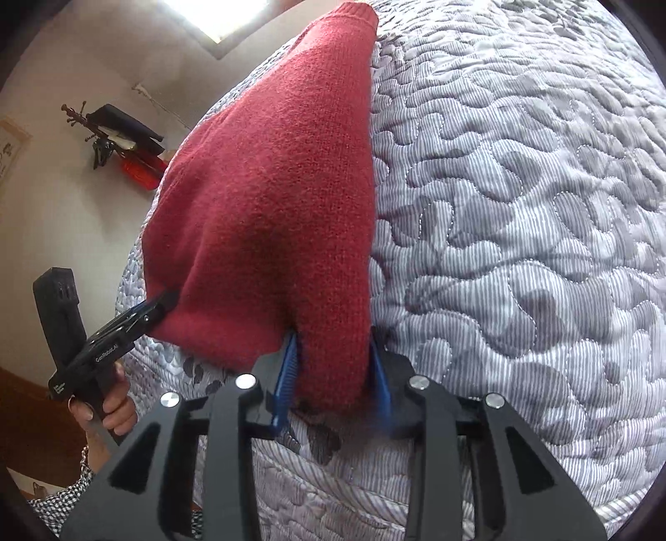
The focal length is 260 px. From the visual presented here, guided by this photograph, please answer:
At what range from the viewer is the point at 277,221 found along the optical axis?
0.11 m

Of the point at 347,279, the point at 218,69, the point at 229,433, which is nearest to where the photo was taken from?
the point at 229,433

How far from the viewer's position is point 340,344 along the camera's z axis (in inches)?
3.98

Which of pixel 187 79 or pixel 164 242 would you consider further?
pixel 187 79

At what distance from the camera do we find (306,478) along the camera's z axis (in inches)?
4.45

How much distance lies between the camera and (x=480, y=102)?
0.12 m

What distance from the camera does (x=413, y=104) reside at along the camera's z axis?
0.15m

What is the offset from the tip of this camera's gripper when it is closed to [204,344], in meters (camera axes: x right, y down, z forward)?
(-0.086, 0.009, 0.017)

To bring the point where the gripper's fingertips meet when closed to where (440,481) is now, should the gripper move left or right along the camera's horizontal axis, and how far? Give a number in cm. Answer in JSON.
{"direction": "right", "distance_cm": 2.4}

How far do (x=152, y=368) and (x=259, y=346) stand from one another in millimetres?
244

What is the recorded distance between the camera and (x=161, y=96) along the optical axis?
1565 millimetres

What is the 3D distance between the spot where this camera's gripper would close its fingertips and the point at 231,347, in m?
0.06

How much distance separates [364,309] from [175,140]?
283.6cm

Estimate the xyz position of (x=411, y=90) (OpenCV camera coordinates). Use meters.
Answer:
(0.058, -0.140, 0.152)

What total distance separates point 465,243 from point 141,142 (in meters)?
2.23

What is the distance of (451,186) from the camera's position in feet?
0.37

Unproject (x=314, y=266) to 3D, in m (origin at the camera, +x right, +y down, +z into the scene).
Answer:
(-0.008, -0.003, 0.105)

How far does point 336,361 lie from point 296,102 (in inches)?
5.14

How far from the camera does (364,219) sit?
11.2cm

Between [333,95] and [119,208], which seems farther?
[119,208]

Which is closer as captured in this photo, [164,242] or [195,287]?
[195,287]

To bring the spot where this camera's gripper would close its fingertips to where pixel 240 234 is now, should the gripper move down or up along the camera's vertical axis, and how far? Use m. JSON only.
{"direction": "up", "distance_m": 0.055}

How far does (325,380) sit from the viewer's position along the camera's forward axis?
0.10m

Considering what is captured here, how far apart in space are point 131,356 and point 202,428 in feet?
1.21

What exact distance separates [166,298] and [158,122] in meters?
2.67

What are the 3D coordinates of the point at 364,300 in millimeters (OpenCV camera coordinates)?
(12, 11, 105)

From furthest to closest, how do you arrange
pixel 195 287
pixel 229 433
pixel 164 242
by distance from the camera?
pixel 164 242, pixel 195 287, pixel 229 433
